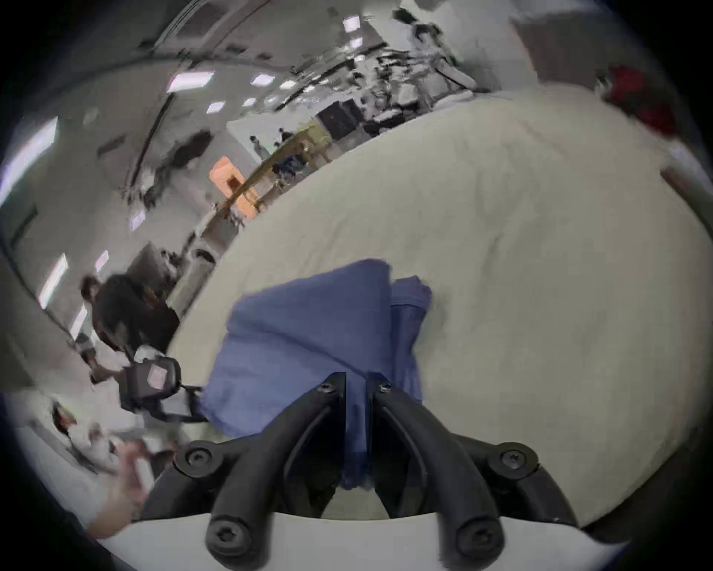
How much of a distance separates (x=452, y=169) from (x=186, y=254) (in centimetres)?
329.2

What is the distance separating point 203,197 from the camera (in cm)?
589.2

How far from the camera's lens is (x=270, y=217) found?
0.837 metres

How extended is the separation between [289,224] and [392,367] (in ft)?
1.636

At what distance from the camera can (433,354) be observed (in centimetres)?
12.2

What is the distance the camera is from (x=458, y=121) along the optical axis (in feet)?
1.331

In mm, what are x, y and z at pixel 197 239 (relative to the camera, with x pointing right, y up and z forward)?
(-2054, 601, 2170)

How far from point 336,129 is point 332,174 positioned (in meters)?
7.603

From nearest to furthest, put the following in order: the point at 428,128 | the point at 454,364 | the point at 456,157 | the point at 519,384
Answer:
the point at 519,384 → the point at 454,364 → the point at 456,157 → the point at 428,128

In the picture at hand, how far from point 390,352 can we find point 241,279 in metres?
0.481

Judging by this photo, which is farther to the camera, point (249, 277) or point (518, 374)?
point (249, 277)

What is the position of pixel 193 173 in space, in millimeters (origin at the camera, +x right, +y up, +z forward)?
(-5997, 4126, 5504)

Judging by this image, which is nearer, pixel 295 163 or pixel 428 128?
pixel 428 128

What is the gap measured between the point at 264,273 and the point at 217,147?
7.881 meters

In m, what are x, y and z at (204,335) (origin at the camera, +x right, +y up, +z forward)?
(-0.399, -0.128, 0.449)

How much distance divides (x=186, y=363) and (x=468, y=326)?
2.138 feet

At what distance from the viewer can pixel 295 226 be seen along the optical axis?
48.6 centimetres

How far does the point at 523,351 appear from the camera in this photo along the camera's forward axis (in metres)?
0.089

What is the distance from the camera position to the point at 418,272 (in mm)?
171

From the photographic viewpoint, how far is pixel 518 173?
0.173 metres

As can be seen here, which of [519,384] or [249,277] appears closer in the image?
[519,384]

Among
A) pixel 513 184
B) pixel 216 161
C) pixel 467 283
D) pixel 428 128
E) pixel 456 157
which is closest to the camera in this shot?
pixel 467 283

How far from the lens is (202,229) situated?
211.0cm
